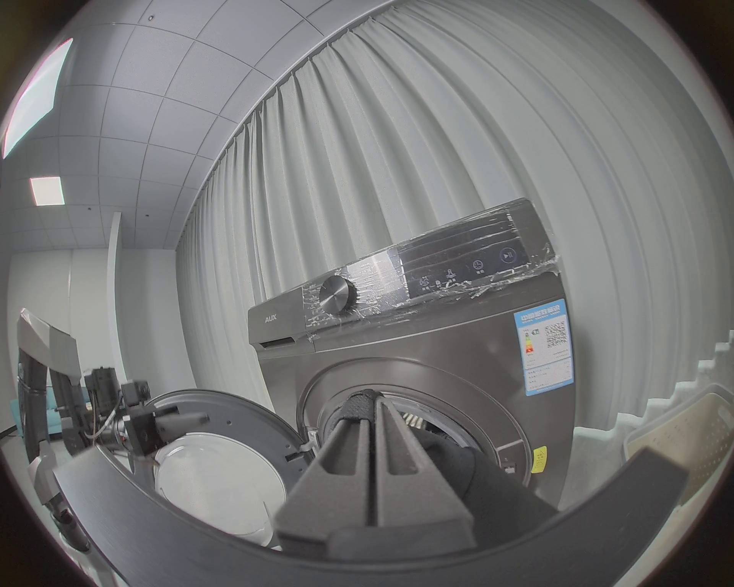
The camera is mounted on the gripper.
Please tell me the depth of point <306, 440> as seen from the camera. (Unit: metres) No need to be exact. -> 0.39m
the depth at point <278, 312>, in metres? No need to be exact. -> 0.39m
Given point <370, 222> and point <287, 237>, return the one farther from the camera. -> point <287, 237>
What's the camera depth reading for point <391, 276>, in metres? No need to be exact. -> 0.27m
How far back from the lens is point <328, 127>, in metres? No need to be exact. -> 0.93m
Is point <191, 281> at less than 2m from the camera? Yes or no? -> no
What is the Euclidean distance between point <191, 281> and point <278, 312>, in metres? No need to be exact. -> 3.22m
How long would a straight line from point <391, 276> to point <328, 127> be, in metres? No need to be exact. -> 1.17m
